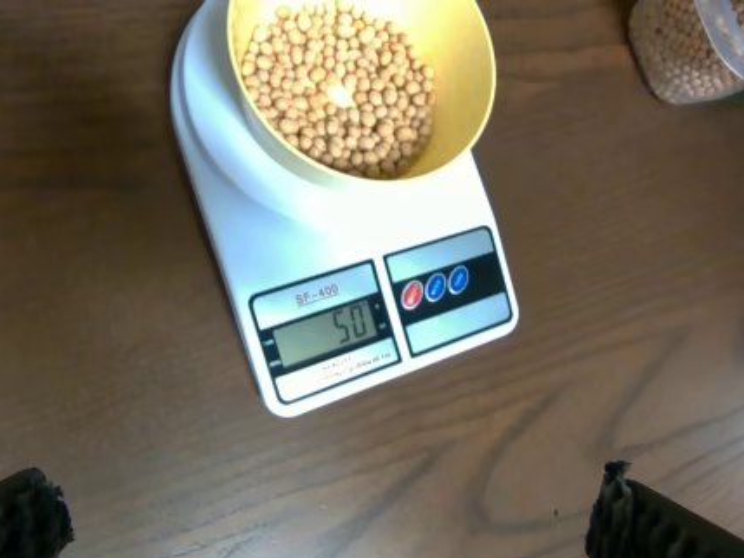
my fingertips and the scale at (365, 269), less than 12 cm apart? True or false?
False
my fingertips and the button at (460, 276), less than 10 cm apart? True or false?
False
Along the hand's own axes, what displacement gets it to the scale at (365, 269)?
1.6 cm right, 3.4 cm down, 19.5 cm forward
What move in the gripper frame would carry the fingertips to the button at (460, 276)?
6.9 cm right, 4.4 cm down, 21.1 cm forward
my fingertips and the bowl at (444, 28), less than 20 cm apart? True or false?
False
